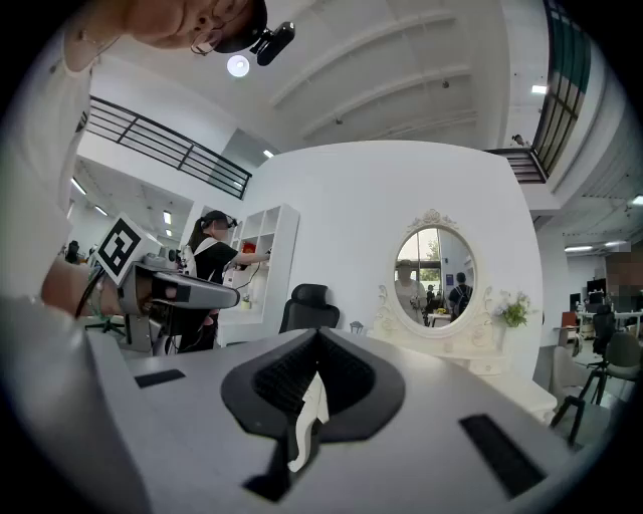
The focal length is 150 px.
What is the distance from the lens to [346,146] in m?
1.537

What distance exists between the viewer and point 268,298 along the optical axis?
1.243m

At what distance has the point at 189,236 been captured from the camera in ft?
7.334

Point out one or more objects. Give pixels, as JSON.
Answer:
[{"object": "mirror", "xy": [434, 273]}]

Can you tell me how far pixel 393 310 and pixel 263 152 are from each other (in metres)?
5.716

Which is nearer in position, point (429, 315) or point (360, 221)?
point (429, 315)

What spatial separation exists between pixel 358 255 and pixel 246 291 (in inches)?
50.41

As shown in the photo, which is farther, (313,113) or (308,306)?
(313,113)

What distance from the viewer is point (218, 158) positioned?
3.036 metres

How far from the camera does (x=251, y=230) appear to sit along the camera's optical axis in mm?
1694

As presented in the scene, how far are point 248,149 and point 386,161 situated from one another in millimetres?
4725

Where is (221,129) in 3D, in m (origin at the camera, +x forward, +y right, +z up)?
(3.252, -2.997, 3.712)

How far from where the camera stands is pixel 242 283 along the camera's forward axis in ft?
5.171

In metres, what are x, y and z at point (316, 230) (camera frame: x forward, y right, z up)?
(1.433, -0.049, 0.219)

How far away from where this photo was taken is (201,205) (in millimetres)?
2446

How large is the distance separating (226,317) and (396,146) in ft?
6.881

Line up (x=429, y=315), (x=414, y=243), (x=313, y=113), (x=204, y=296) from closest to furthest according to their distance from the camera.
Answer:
(x=204, y=296) < (x=429, y=315) < (x=414, y=243) < (x=313, y=113)

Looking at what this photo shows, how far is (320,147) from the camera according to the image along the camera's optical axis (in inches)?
72.83
